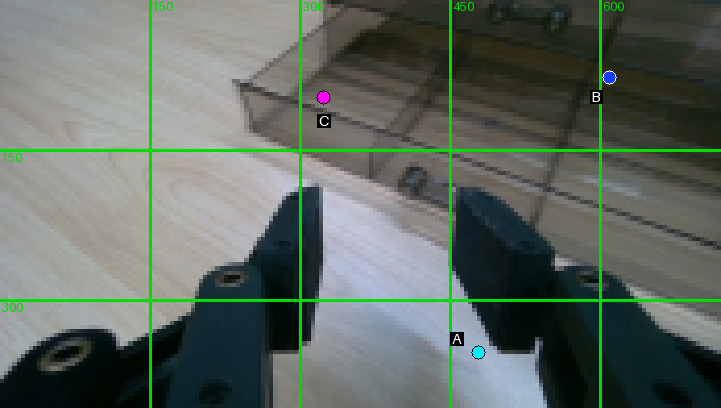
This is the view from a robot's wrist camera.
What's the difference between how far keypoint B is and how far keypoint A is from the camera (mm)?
104 mm
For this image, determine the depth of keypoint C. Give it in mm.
221 mm
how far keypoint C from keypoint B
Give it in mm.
175 mm
